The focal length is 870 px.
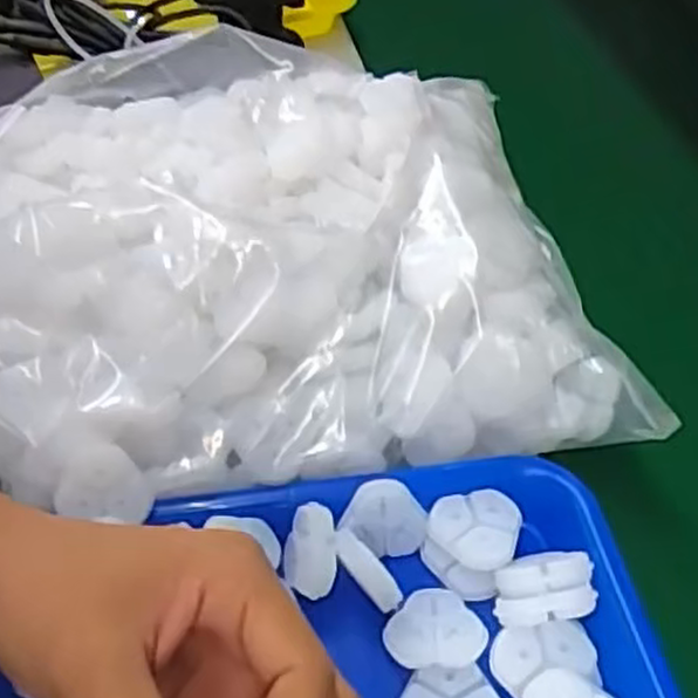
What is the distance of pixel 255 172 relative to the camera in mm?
411

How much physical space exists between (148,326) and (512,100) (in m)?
1.57

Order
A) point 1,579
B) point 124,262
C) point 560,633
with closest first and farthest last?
point 1,579, point 560,633, point 124,262

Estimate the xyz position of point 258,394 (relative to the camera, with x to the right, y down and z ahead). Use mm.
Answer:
(-39, 19, 367)

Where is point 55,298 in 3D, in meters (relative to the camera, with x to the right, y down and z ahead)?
(-0.127, -0.022, 0.373)

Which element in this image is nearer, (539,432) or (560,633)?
(560,633)

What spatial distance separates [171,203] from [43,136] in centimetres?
15.3

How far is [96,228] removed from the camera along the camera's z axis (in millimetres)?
365

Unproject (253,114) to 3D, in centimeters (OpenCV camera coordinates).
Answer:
(-4.6, -11.3, 41.6)

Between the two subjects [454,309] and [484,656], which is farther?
[454,309]

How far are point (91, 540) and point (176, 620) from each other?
1.50 inches

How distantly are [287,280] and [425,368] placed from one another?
72 mm

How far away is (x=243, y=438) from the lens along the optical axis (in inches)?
14.26

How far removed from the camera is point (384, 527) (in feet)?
1.17

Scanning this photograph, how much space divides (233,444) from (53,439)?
7.2 cm

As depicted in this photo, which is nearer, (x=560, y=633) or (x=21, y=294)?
(x=560, y=633)

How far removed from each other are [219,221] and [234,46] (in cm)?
15.2

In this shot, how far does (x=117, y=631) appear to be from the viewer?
22.9 cm

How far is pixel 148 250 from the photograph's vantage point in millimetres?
355

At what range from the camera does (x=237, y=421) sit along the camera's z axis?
362 mm

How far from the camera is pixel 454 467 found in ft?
1.22

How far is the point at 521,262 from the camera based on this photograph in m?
0.41

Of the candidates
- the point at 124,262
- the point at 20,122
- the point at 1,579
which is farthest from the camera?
the point at 20,122
